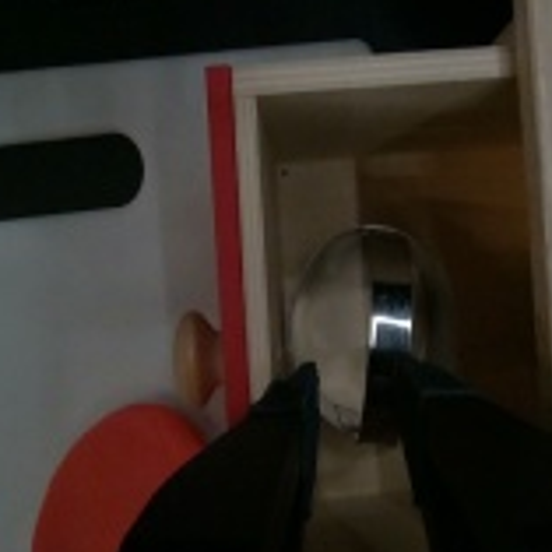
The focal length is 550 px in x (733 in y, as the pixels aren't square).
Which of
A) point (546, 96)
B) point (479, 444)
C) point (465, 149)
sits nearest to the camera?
point (479, 444)

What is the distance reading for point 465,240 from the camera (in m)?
0.21

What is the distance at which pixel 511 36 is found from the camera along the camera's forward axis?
0.13 m

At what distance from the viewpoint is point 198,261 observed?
220 mm

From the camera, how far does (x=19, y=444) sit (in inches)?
8.69

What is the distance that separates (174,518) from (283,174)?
14.9 cm

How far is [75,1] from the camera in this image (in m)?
0.22

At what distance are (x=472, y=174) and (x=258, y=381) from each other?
0.418 feet

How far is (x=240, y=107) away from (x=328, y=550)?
0.361 ft

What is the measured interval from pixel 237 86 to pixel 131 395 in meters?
0.12

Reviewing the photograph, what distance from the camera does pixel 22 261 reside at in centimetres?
22.3

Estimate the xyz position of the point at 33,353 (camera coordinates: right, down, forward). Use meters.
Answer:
(-0.094, 0.023, 0.222)

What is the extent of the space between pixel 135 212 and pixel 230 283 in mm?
101

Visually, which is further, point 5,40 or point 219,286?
point 5,40

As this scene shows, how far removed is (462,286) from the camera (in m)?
0.21

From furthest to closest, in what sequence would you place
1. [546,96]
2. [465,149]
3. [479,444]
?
[465,149] → [546,96] → [479,444]

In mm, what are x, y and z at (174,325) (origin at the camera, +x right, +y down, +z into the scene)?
(-40, 15, 220)

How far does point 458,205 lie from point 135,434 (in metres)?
0.14

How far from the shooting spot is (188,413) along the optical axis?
0.22 m

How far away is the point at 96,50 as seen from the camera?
0.22 m

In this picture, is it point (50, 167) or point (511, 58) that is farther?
point (50, 167)

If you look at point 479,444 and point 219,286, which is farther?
point 219,286

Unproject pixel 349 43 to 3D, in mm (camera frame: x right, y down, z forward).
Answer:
(30, -69, 222)
